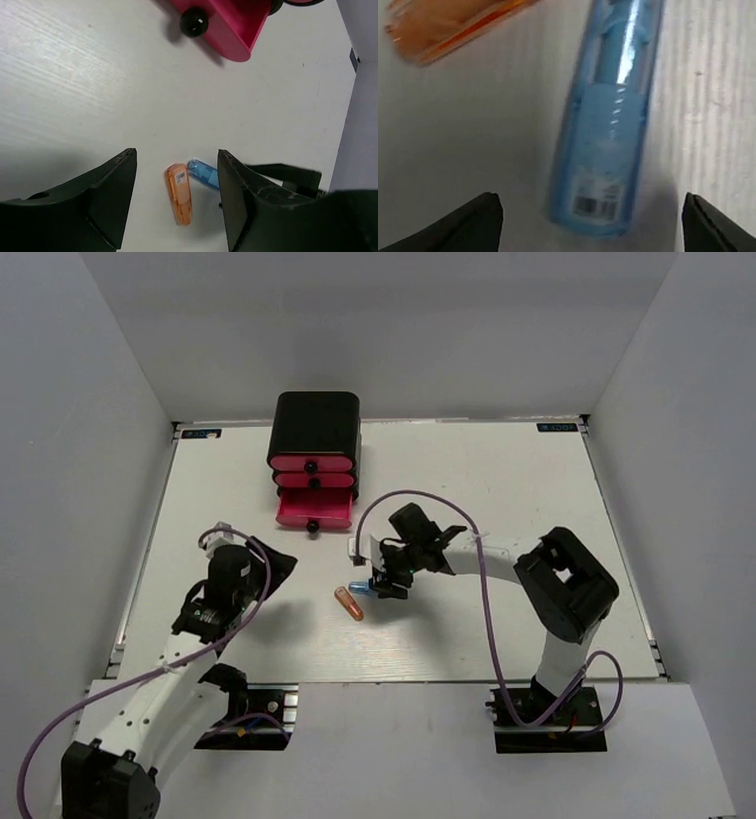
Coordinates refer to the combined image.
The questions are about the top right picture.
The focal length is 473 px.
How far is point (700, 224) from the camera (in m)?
0.124
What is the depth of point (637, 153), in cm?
15.3
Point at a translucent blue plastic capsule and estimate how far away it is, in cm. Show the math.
Position in the image: (608, 97)
Edges: (568, 95), (648, 108)
Size in the image = √((648 - 568)² + (108 - 95)²) = 81 px
Actual size ≈ 2.6 cm
Depth = focal length · actual size / size in the image = 473 · 2.6 / 81 = 15.2 cm
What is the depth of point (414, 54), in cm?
14.7
